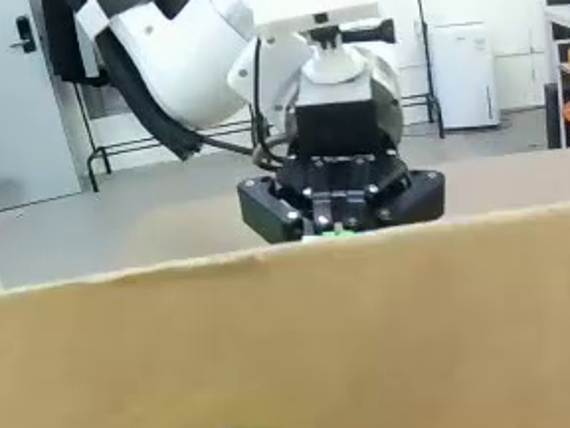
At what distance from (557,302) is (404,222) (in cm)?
25.8

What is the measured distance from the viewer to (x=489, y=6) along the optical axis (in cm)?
395.1

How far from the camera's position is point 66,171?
393.3 cm

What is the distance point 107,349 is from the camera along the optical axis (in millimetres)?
145

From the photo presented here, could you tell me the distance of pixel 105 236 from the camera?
10.709ft

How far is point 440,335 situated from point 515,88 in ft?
14.111

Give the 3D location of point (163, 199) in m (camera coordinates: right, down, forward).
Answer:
(-0.634, -0.081, 3.659)

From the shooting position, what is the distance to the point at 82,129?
409.3 centimetres

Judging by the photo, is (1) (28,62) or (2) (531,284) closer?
(2) (531,284)

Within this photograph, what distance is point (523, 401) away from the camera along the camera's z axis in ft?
0.462

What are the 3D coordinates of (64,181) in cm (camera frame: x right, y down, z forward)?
(-127.4, -20.3, 395.8)

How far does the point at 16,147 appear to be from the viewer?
3836 millimetres

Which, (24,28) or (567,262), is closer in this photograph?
(567,262)

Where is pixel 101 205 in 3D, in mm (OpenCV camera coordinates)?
(-992, -56, 3749)

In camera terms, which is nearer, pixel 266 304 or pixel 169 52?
pixel 266 304

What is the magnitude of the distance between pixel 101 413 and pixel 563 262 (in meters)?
0.104

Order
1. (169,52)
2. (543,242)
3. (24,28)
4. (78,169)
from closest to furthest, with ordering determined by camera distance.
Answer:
1. (543,242)
2. (169,52)
3. (24,28)
4. (78,169)

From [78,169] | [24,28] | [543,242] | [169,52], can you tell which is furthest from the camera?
[78,169]

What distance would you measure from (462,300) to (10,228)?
3.814 metres

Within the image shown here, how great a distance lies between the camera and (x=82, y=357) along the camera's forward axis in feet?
0.479

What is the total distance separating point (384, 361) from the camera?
0.139 metres

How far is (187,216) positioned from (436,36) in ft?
10.521

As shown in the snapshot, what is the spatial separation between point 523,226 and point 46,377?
0.348 feet
